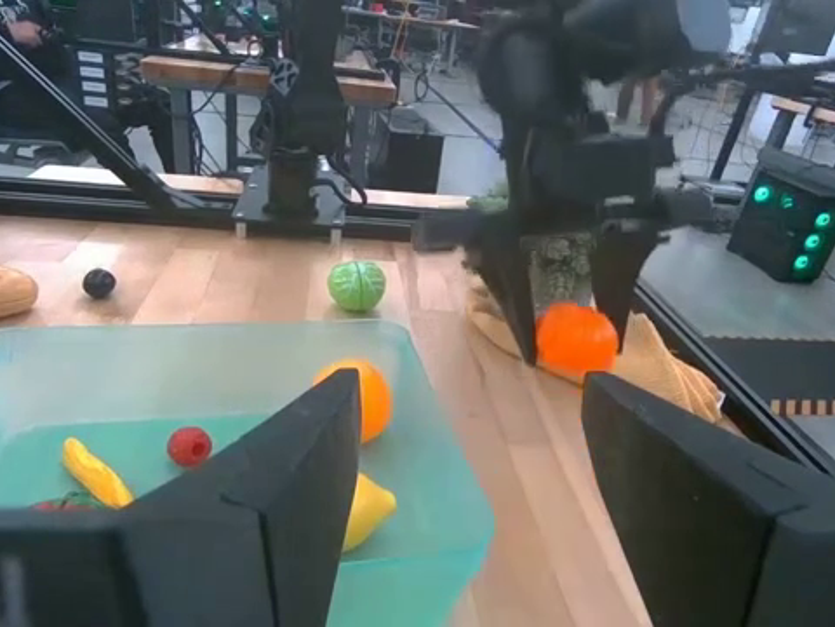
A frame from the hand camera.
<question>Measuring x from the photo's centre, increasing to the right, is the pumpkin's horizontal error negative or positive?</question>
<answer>positive</answer>
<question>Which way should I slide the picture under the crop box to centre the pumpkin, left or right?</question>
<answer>left</answer>
